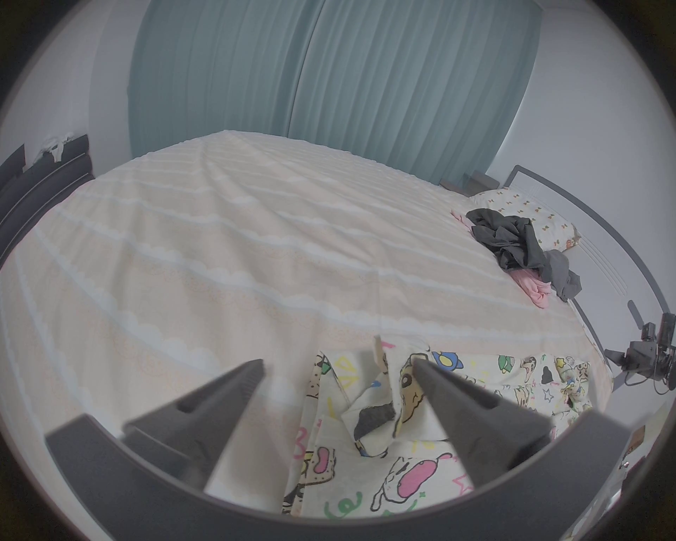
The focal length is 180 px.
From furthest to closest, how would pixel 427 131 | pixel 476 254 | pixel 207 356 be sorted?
pixel 427 131
pixel 476 254
pixel 207 356

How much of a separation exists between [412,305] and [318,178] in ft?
1.28

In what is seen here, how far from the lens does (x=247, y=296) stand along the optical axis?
0.15 m

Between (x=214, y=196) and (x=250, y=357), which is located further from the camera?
(x=214, y=196)

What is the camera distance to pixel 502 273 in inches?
14.35

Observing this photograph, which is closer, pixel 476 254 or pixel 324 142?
pixel 476 254

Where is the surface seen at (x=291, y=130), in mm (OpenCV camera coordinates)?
(-325, -989, 1078)

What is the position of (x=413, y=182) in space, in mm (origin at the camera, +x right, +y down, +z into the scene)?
(376, -437, 811)

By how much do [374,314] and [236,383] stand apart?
0.14m

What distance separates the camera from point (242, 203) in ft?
0.83

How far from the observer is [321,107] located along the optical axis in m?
0.98

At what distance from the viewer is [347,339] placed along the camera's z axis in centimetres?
14.9

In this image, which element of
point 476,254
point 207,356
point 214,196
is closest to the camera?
point 207,356

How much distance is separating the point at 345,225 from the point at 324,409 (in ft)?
0.81

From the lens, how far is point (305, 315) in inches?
6.06

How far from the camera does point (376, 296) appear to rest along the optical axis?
0.19m

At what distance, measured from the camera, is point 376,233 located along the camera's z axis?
0.30 meters

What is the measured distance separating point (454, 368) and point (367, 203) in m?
0.35

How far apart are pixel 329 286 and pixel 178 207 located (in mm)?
251

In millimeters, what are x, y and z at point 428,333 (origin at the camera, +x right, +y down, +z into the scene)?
(95, 66, 173)

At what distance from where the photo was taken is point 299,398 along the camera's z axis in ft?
0.34

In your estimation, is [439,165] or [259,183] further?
[439,165]

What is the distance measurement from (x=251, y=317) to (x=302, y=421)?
0.09 meters
